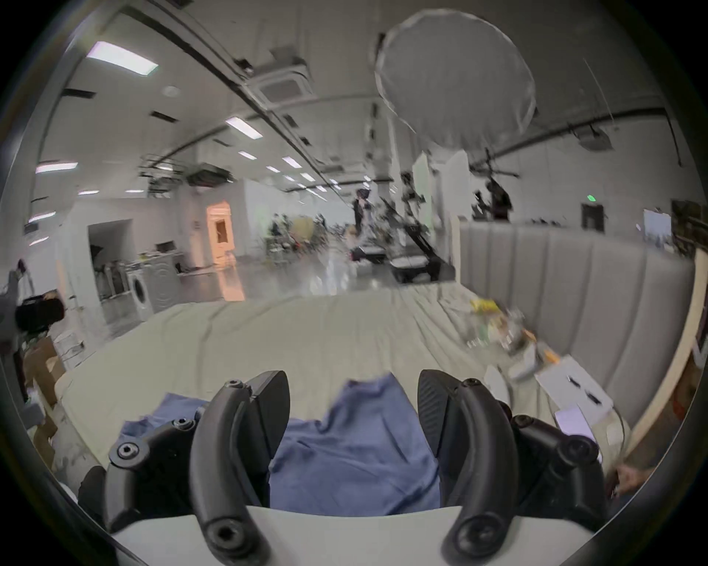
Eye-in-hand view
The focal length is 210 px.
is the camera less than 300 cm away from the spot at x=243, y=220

no

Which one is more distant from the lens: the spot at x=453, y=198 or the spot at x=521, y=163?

spot at x=521, y=163

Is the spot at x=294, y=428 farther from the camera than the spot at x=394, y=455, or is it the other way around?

spot at x=294, y=428

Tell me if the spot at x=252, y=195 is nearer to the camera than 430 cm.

no

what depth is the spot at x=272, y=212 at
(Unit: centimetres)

687

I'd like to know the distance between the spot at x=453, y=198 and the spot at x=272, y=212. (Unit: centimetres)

613

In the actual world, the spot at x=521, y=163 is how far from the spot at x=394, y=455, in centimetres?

858

